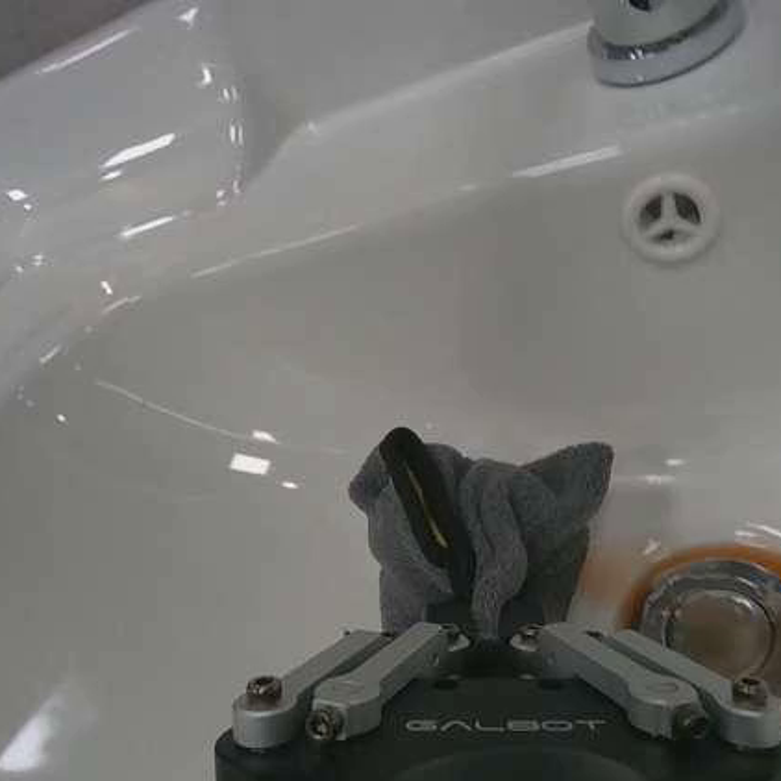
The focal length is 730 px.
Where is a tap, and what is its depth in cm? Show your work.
Location: (644, 41)
Opposite edges: (589, 43), (728, 43)
Apparent size = 728 - 589 = 139 px
Actual size: about 4.4 cm
Distance from the camera = focal length * actual size / apparent size = 730 * 4.4 / 139 = 23.1 cm
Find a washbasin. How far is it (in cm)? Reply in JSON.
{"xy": [200, 258], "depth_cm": 30.7}
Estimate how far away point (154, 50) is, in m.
0.333
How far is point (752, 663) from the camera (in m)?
0.230
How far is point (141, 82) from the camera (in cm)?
34.0
